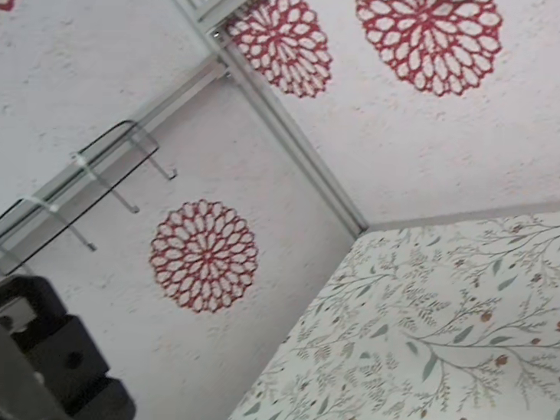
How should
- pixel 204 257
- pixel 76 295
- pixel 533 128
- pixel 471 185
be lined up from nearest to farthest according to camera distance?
pixel 533 128 → pixel 471 185 → pixel 76 295 → pixel 204 257

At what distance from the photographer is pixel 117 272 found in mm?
837

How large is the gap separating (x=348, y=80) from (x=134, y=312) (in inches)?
17.67

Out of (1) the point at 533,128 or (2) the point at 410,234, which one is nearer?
(1) the point at 533,128

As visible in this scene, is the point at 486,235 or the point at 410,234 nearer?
the point at 486,235

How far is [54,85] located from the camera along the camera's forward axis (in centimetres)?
82.9

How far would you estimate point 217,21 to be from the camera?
0.880m

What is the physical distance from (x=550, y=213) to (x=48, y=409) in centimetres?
61.1

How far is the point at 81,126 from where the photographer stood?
84.0cm

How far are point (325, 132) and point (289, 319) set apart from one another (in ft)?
1.056

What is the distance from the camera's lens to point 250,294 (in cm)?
92.9

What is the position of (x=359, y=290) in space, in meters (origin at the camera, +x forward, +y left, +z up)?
(0.826, -0.129, -0.122)

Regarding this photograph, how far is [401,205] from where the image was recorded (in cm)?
90.7

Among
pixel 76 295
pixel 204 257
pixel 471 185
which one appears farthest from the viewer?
pixel 204 257

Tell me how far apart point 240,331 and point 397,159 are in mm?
380

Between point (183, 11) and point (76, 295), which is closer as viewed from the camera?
point (76, 295)

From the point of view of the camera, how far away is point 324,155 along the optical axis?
3.163 feet

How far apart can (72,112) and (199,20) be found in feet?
0.751

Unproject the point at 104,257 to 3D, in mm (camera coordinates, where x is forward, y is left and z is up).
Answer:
(831, 229, -68)

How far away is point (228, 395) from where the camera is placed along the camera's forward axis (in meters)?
0.896

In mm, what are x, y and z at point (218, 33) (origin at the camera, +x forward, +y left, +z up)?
(922, 83, 262)

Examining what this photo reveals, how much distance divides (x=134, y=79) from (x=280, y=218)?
0.295m

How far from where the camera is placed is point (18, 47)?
0.816 meters
